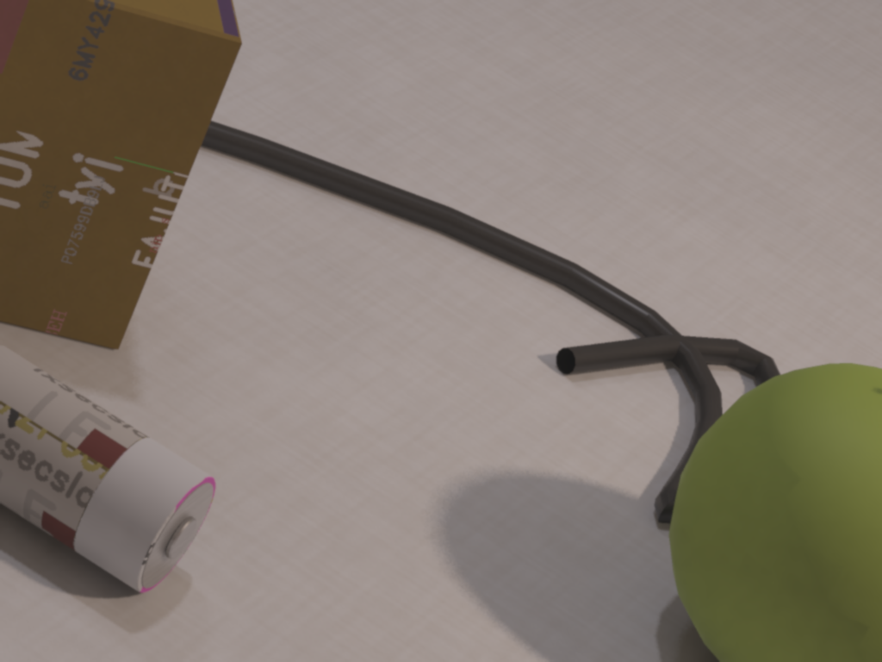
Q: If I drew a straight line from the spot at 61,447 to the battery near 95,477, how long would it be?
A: 0.9 centimeters
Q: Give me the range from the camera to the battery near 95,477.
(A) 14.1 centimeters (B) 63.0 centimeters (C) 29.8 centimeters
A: (B)
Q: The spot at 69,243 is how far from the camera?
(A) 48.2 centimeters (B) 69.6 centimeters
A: (B)
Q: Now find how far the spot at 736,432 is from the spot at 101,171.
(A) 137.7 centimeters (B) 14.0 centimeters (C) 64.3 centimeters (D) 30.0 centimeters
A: (B)
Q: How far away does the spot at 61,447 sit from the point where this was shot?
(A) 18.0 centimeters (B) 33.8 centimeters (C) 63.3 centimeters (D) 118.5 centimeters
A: (C)
